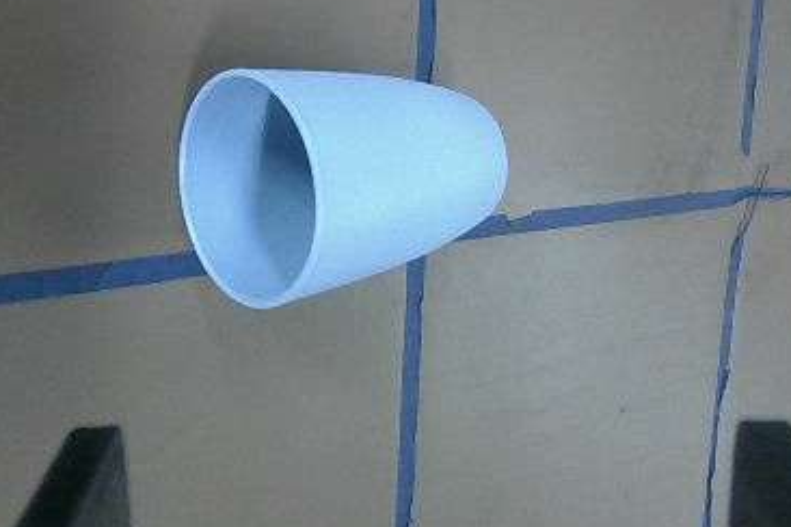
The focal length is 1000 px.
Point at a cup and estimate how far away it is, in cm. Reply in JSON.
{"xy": [320, 178], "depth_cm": 27.0}
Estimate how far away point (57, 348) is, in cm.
27.6
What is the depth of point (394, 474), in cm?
37.3
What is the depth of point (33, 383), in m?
0.27
